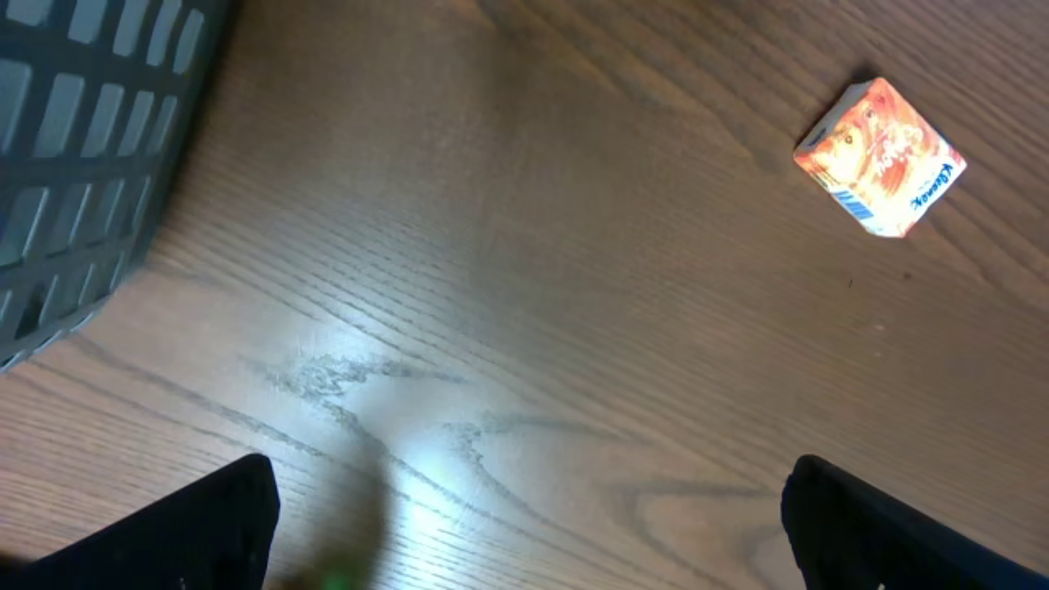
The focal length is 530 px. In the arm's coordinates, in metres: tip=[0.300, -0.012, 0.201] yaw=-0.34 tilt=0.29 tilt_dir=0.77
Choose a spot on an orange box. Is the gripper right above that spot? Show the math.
Orange box: pixel (876, 154)
Where the gripper would land: (477, 284)
Offset right in the image: about 0.209 m
Offset up in the image: about 0.073 m
Image right, in the arm's axes = (cos(yaw), sin(yaw)) = (cos(-0.34), sin(-0.34)) = (0.943, -0.333)
Image up, in the arm's axes = (-sin(yaw), cos(yaw)) = (0.333, 0.943)
Move = offset right * image right + offset up * image up = 0.209 * (0.943, -0.333) + 0.073 * (0.333, 0.943) = (0.221, -0.001) m
Target = tip + move = (0.300, -0.012) + (0.221, -0.001) = (0.521, -0.013) m
Distance to move = sqrt(0.221^2 + (-0.001)^2) = 0.221 m
Lined up (within 0.02 m)? 0.221 >= 0.02, so no
